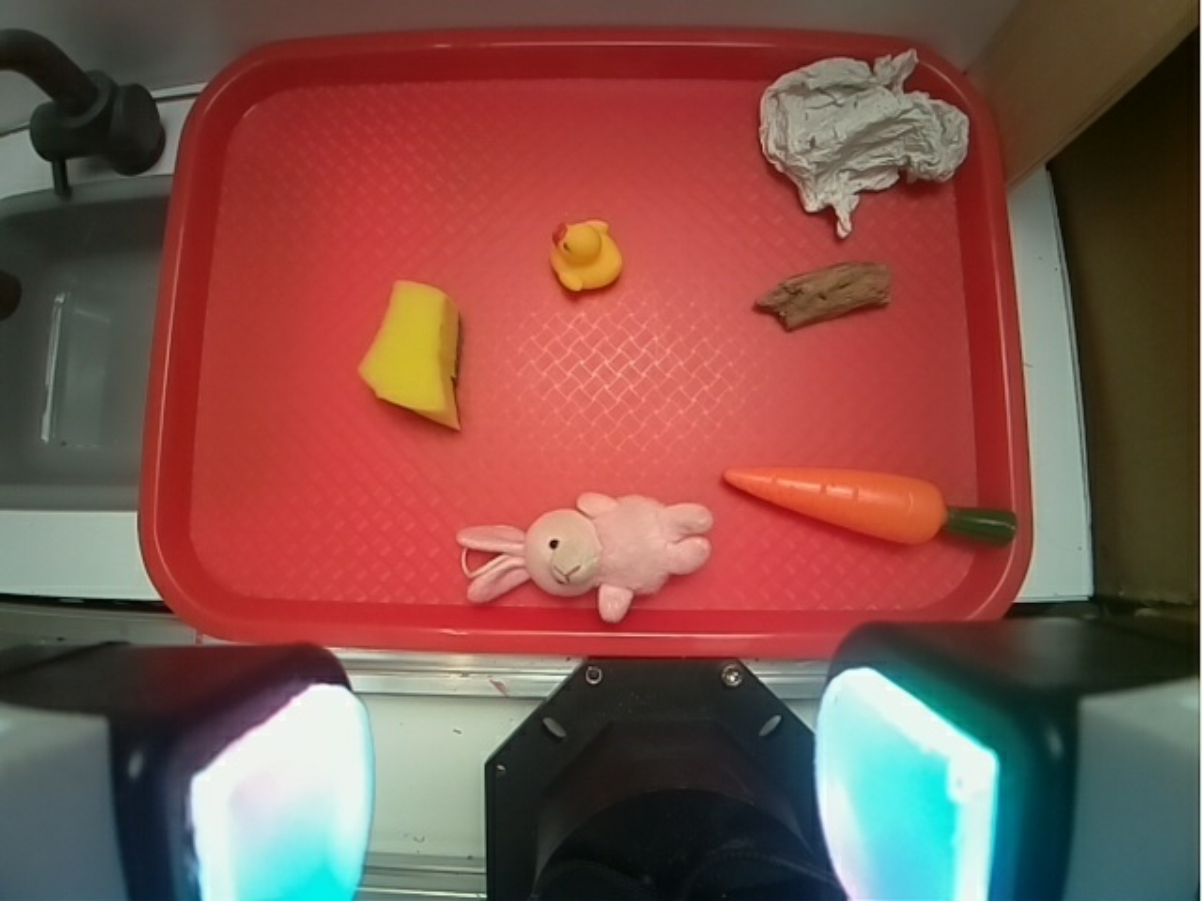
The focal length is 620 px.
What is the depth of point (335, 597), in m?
0.286
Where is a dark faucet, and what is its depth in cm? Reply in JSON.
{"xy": [76, 104], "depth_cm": 27.1}
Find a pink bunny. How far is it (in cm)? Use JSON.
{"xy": [596, 549], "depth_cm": 25.7}
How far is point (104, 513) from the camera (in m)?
0.295
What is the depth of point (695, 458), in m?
0.289
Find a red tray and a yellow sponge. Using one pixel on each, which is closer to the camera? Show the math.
Red tray: pixel (566, 151), depth ≈ 30.4 cm
Yellow sponge: pixel (416, 351), depth ≈ 26.7 cm
Comparison: 26.7 < 30.4
Answer: yellow sponge
